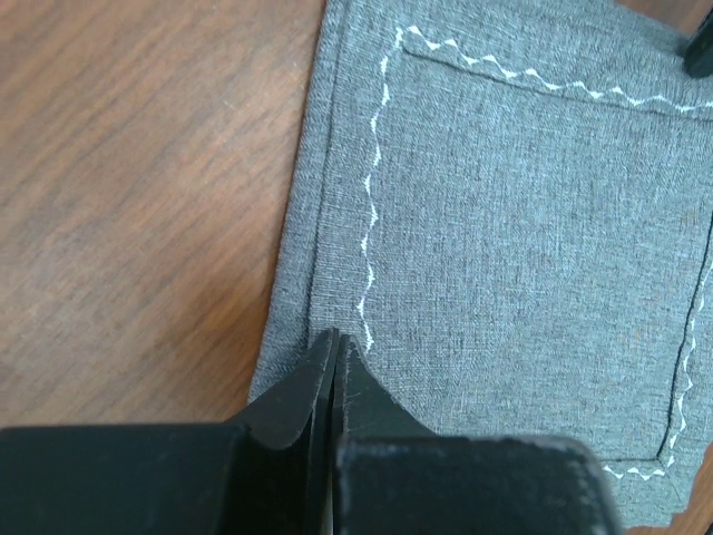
Where along the depth axis is pixel 401,178, counting from the camera? ~6.8 inches.
what is distance of pixel 116,214 to the camera ~5.7 inches.
I'm trying to figure out how much farther back pixel 687,402 is than pixel 7,333. Any idea? ~3.7 inches.
